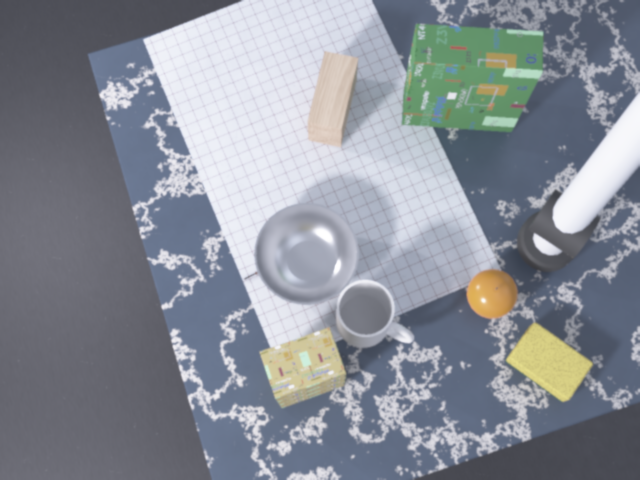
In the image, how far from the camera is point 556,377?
51.92 inches

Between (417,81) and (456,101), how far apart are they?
84 millimetres

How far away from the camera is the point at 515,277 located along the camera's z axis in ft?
4.561

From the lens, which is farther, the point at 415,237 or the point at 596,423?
the point at 596,423

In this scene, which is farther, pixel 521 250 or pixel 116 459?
pixel 116 459

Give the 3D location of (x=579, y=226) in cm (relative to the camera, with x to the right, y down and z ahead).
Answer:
(32.9, -1.7, 124.1)

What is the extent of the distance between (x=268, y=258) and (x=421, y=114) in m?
0.300

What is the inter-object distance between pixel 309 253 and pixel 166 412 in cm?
74.5

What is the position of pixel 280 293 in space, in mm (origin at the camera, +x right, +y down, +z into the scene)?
(-54, 74, 1350)

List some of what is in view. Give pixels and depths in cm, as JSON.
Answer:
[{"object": "box", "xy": [304, 367], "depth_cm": 119.9}, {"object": "sponge", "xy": [549, 362], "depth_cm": 132.4}]

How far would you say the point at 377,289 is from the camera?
1.310 metres

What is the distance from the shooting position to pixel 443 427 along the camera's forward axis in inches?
52.79

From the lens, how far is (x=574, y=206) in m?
1.206

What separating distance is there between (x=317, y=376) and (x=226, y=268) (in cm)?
27.0

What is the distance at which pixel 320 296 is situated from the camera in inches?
53.50

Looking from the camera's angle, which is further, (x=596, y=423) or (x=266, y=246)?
(x=596, y=423)

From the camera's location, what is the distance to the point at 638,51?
1.471 meters

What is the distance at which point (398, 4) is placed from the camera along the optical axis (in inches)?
58.81
